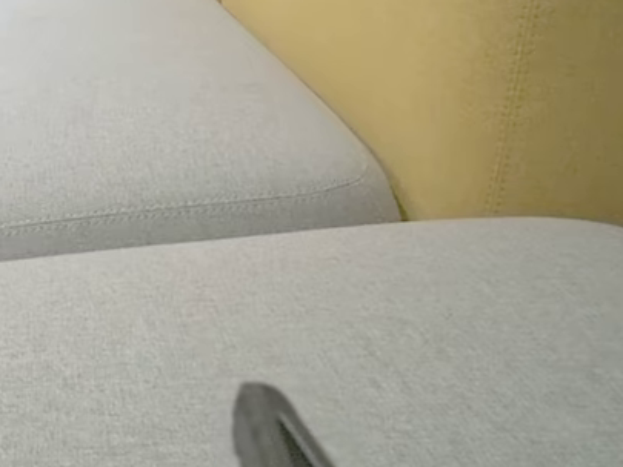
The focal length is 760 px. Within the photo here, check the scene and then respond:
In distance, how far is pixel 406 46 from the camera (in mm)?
711

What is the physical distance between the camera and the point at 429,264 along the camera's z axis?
0.452 m

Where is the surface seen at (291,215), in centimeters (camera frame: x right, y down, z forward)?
(-1.7, -1.4, 64.1)

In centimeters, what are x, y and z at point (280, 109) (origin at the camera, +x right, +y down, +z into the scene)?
(-3.1, -11.5, 75.4)

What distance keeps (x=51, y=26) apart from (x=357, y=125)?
1.626 ft

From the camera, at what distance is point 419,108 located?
69.1 centimetres

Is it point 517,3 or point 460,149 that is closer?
point 517,3

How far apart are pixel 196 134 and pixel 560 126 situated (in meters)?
0.275

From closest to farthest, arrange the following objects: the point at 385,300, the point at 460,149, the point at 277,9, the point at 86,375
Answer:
the point at 86,375, the point at 385,300, the point at 460,149, the point at 277,9

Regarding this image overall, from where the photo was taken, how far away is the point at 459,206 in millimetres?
666

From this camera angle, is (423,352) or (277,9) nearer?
(423,352)

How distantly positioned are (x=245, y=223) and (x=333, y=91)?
312 mm

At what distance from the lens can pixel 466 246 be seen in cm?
48.4

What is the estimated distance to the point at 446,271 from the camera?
445 mm

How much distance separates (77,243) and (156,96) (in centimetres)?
21.3

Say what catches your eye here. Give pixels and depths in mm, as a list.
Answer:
- grey sofa seat (514,458): 303 mm

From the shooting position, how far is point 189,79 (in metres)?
0.820

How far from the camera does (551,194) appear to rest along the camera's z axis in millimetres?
635
